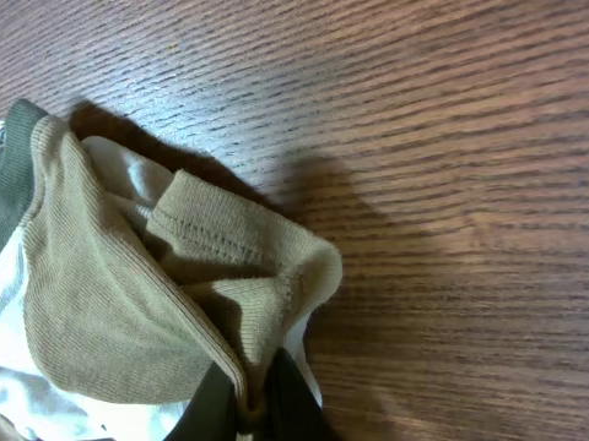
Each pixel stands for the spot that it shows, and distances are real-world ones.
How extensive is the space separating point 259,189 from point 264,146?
0.039 ft

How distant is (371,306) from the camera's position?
105 mm

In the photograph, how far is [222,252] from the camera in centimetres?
9.8

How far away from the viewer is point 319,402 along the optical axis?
4.63 inches

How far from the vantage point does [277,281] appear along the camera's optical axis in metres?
0.09

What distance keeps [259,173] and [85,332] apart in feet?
0.21

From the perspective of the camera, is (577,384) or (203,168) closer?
(577,384)

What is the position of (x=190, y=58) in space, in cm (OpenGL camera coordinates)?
(-2.9, 4.5, -10.8)

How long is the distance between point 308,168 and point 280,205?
1.3cm

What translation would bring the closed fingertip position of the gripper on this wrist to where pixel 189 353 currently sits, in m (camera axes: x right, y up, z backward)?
(-0.018, 0.001, -0.005)

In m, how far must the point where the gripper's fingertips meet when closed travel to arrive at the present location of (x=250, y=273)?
0.02

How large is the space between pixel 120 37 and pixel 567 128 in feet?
0.38

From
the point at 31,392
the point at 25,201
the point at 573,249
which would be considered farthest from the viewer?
the point at 31,392

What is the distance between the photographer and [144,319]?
97mm

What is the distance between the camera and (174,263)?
9.9cm

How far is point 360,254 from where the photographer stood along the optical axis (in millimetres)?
103

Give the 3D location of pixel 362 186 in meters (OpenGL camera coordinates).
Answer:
(0.016, 0.008, -0.099)

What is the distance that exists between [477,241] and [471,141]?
2.2 centimetres

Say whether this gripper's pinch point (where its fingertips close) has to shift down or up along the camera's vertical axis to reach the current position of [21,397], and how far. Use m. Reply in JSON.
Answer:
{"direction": "down", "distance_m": 0.040}

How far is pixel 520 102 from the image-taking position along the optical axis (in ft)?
0.27

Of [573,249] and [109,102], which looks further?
[109,102]

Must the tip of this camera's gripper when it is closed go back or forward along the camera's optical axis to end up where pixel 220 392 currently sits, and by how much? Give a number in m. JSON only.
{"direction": "back", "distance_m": 0.026}

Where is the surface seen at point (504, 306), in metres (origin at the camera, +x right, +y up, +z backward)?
(0.047, -0.019, -0.093)

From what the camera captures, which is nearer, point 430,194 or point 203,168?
point 430,194

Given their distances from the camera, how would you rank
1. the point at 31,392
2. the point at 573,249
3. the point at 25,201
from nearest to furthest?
the point at 573,249
the point at 25,201
the point at 31,392

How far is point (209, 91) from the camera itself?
10.9cm

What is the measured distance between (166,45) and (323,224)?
6.8cm
